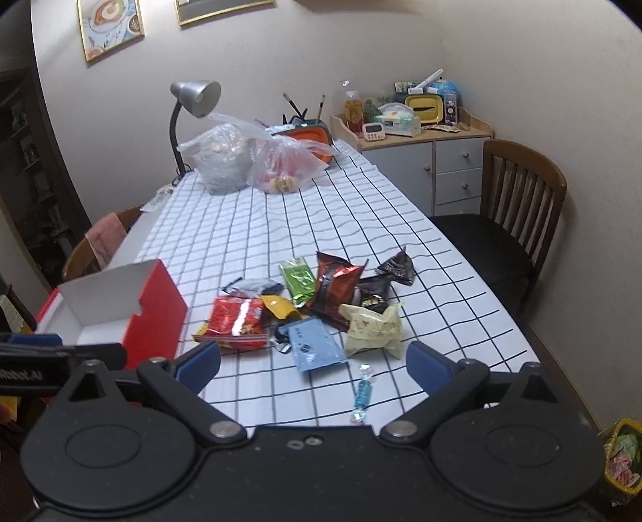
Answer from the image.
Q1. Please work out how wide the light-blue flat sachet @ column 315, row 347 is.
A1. 57 mm.

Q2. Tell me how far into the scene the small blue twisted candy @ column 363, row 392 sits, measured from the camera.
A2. 313 mm.

